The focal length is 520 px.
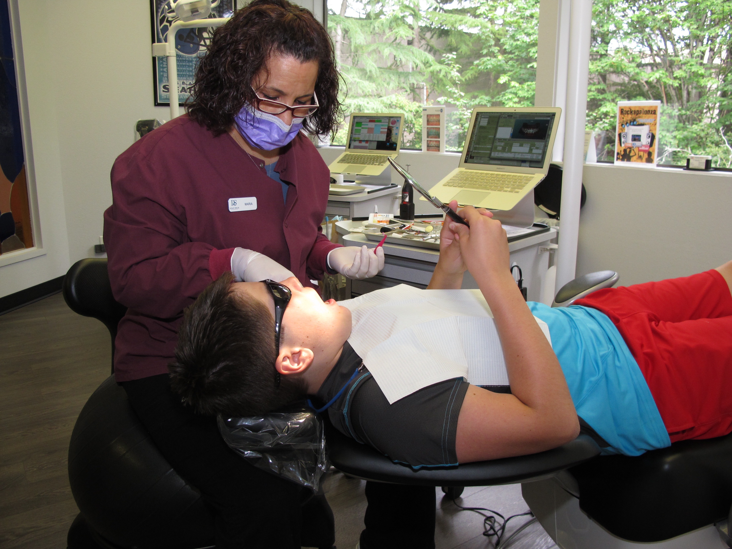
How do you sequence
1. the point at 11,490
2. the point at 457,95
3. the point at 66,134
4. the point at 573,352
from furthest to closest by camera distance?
the point at 457,95 → the point at 66,134 → the point at 11,490 → the point at 573,352

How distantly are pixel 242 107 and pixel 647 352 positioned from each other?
1044 millimetres

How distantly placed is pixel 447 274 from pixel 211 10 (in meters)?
1.84

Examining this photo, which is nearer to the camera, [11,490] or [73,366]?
[11,490]

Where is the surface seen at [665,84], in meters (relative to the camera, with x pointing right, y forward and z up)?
(1.70, 2.97, 1.07)

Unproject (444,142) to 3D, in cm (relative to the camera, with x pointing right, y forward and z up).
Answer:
(55, 370, 93)

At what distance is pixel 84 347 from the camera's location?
3109 mm

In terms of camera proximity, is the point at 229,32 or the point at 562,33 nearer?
the point at 229,32

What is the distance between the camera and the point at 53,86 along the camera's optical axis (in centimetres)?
396

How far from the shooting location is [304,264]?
4.74 ft

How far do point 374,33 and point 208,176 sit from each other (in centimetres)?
464

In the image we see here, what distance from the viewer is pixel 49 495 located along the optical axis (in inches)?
72.7

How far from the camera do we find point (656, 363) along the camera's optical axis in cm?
108

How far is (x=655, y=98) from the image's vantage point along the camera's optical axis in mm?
3059

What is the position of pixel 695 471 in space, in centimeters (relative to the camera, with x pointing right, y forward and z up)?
(58, 93, -35)

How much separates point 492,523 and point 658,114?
2068 millimetres

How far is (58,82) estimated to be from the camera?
399cm

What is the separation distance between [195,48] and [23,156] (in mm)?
1760

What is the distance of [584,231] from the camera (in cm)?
305

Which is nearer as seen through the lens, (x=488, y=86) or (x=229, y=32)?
(x=229, y=32)

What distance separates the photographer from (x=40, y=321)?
11.5ft

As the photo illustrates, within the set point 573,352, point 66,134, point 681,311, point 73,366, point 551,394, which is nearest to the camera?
point 551,394

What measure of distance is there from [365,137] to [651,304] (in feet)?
8.09
